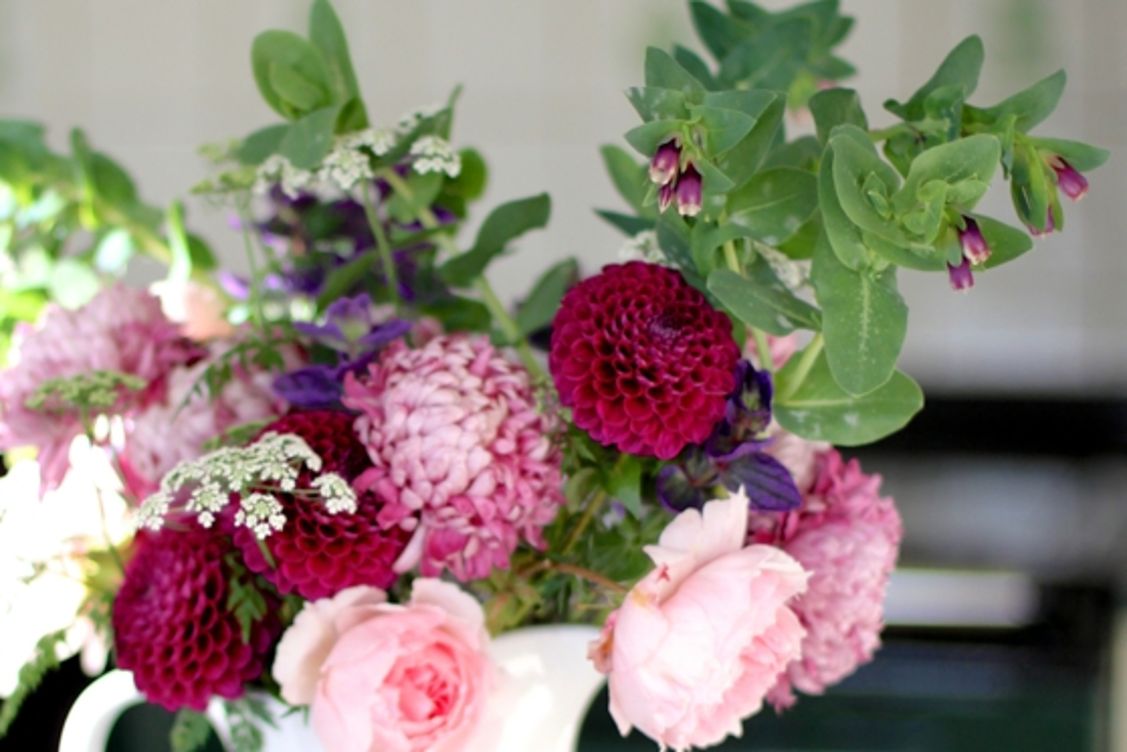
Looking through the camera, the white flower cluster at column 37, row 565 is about 114.6 cm away.
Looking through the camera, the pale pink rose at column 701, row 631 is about 103.9 cm away.
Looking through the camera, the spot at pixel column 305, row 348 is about 115.5 cm away.
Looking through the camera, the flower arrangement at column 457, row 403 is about 107.2 cm away.
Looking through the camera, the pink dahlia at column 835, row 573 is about 111.8 cm away.
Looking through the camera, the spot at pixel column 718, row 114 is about 102.6 cm away.
